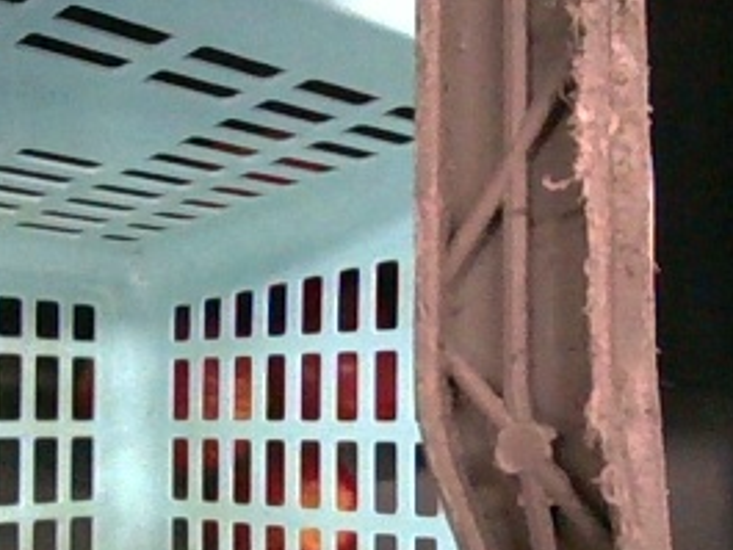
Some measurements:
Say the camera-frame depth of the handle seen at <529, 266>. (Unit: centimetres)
7.7 centimetres

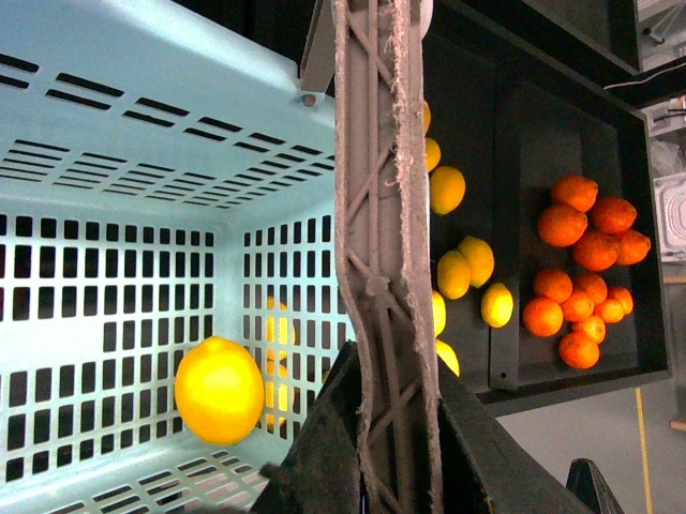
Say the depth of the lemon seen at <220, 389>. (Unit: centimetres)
30.4 centimetres

